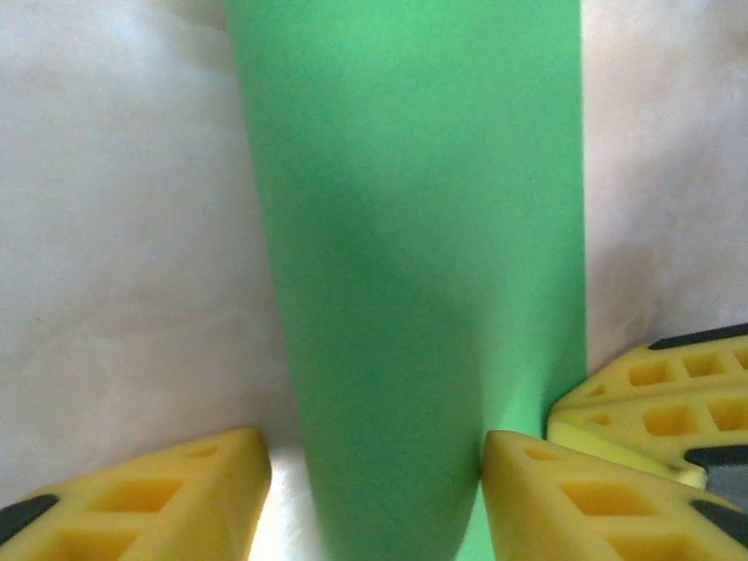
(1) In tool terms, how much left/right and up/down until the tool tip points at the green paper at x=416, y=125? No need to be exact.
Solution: 1 centimetre to the right, 6 centimetres up
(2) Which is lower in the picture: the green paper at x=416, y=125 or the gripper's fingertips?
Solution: the gripper's fingertips
